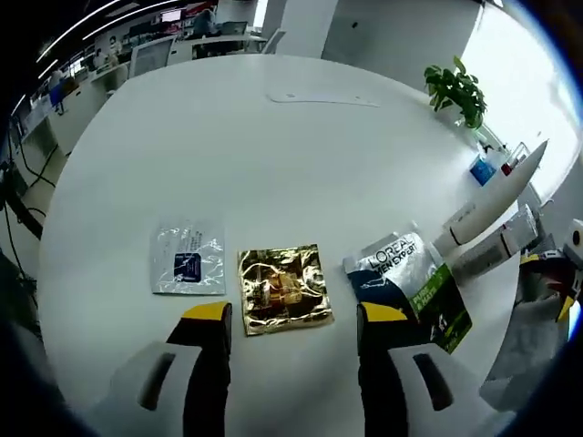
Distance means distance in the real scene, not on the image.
(1) What is the Euclidean distance between pixel 337,141 and pixel 266,218? Reply in plain English.
Solution: Roughly 167 millimetres in a straight line.
(2) distance camera pixel 266,218
Reply in plain English.
Solution: Roughly 166 millimetres.
(3) between pixel 337,141 and pixel 232,64 which is further from camera
Reply in plain English.
Solution: The more distant is pixel 232,64.
(4) Check if pixel 180,259 is closer to camera than pixel 164,180. (Y/N)
Solution: Y.
(5) What is the direct line distance between pixel 164,180 and pixel 232,64? Reply in plain English.
Solution: Around 555 millimetres.
(6) Order pixel 278,312 and pixel 156,218 by distance to the camera: which is closest? Reply in plain English.
Solution: Pixel 278,312.
